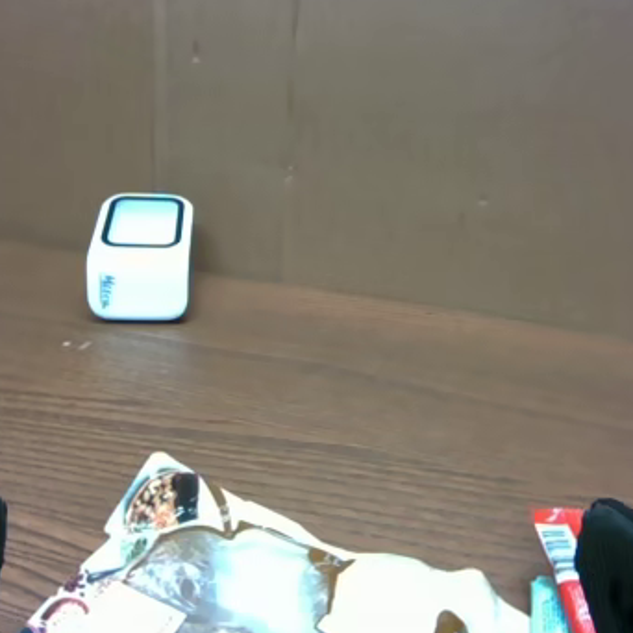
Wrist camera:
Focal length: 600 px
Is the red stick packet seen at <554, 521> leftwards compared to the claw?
No.
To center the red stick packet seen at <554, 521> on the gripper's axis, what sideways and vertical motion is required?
13.0 centimeters to the right / 15.1 centimeters down.
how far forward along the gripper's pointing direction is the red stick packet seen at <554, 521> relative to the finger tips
About 15.7 centimeters.
